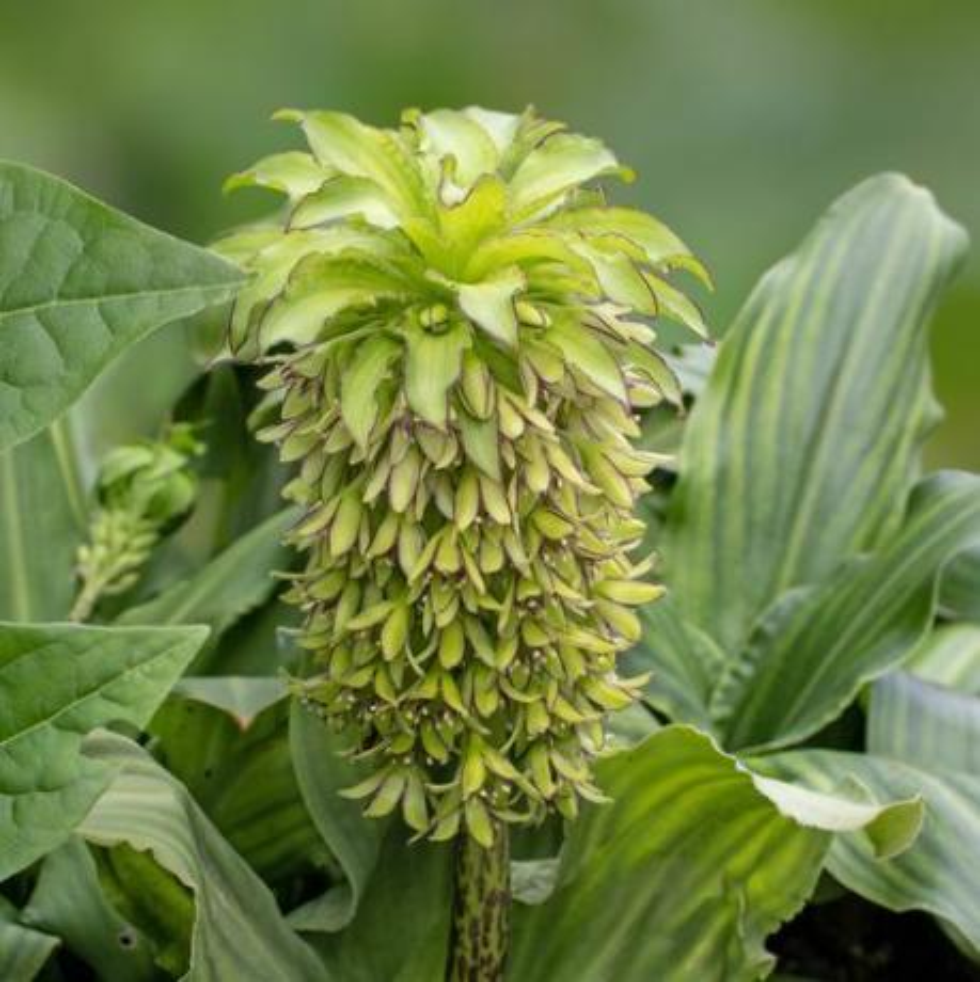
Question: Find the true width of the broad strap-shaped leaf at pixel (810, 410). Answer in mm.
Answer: It's about 67 millimeters across.

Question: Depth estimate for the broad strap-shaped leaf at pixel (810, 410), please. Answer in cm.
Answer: 85.6 centimeters, roughly.

